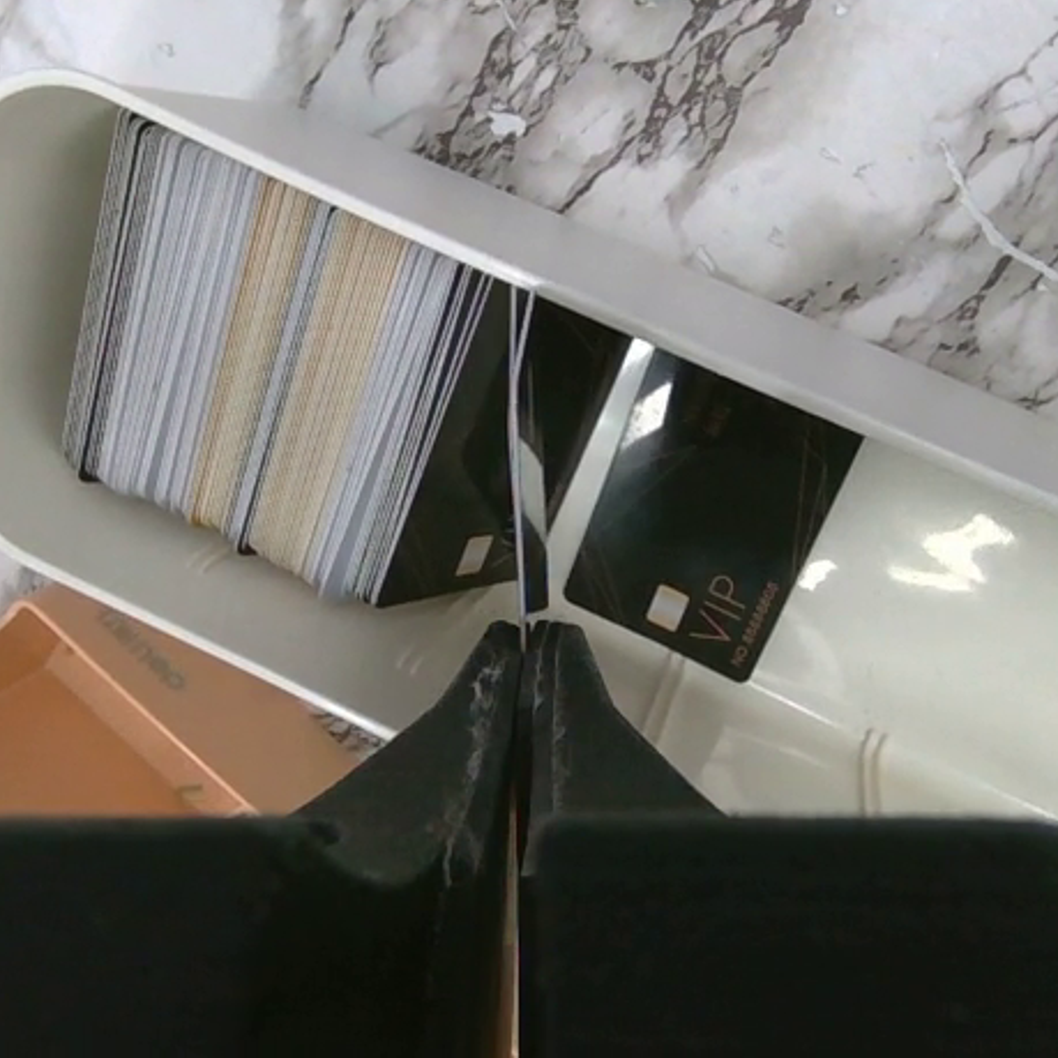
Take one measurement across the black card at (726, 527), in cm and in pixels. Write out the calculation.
True size ~ 5.3 cm
Opposite edges: (607, 476), (806, 561)
Size in the image = sqrt((806 - 607)**2 + (561 - 476)**2) = 216 px
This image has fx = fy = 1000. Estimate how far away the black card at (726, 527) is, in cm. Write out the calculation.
Distance = focal length * true size / size in the image = 1000 * 5.3 / 216 = 24.5 cm
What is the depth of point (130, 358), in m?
0.220
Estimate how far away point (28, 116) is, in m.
0.186
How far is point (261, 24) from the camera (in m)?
0.245
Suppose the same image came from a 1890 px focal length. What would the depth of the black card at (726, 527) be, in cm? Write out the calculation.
Distance = focal length * true size / size in the image = 1890 * 5.3 / 216 = 46.4 cm
